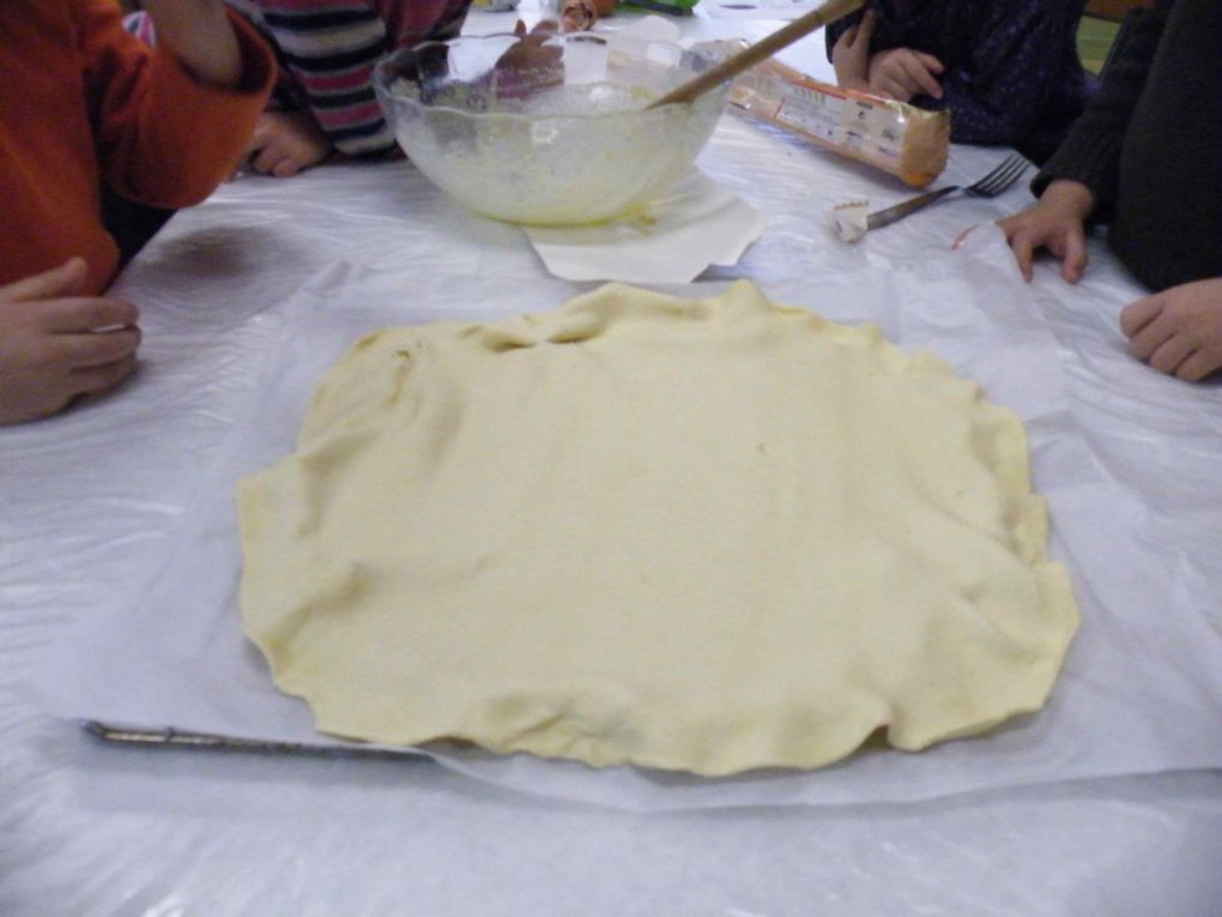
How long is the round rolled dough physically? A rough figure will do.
approximately 36 centimetres
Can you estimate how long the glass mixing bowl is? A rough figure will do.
approximately 21 centimetres
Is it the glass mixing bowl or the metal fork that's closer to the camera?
the glass mixing bowl
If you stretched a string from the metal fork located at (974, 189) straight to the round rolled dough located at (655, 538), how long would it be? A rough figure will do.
approximately 45 centimetres
